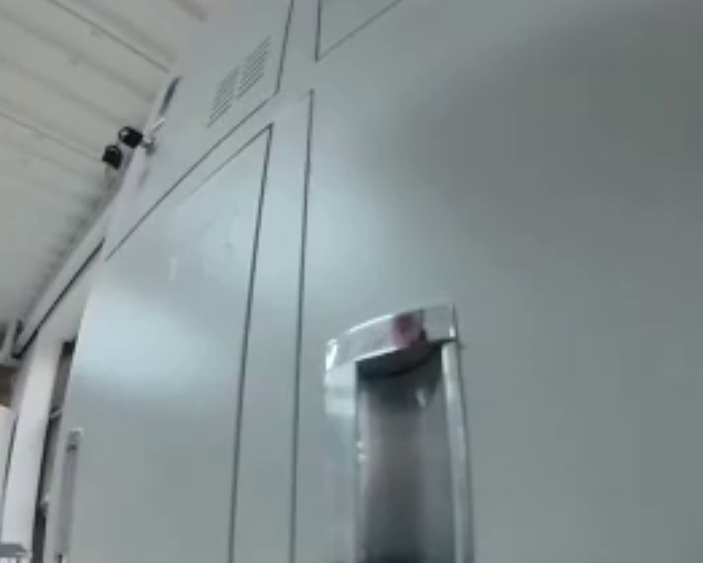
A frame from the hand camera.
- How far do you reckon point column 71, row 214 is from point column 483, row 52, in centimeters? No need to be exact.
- 286 centimeters
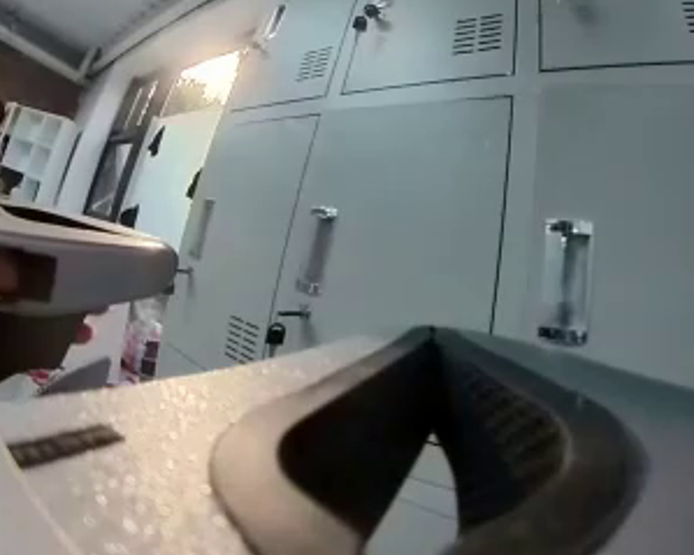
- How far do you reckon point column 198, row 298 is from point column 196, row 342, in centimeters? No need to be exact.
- 7 centimeters
